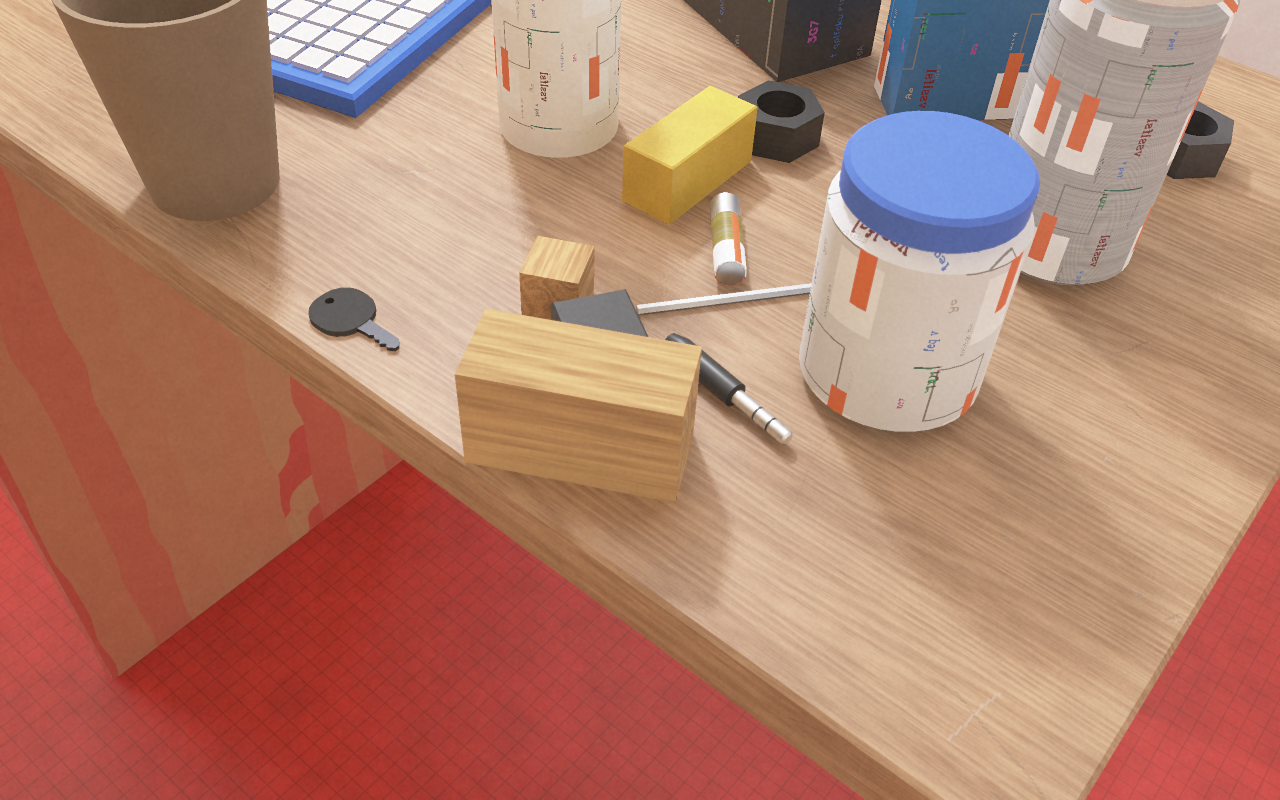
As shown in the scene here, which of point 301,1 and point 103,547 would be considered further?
point 103,547

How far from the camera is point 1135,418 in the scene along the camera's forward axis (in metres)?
0.480

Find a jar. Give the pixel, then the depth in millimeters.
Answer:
(916, 268), 405 millimeters

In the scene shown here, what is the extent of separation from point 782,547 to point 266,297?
0.249m

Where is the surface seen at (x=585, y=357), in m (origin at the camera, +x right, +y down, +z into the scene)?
(-0.020, -0.015, 0.426)

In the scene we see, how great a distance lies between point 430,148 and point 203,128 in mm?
119

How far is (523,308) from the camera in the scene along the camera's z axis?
50.5 centimetres

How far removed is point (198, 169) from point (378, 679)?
0.963 metres

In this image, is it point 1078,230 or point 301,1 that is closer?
point 1078,230

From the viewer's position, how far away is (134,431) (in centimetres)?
120.5

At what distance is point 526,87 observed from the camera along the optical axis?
1.856 ft

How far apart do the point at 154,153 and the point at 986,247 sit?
35.3 cm

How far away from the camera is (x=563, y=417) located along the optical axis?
42.2cm

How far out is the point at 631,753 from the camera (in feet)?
4.351

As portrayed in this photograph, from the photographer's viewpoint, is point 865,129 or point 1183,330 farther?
point 1183,330

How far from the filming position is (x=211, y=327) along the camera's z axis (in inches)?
47.94

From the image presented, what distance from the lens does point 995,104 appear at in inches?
24.39

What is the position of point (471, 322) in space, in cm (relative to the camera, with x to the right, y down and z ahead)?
(-7.2, -3.3, 50.6)
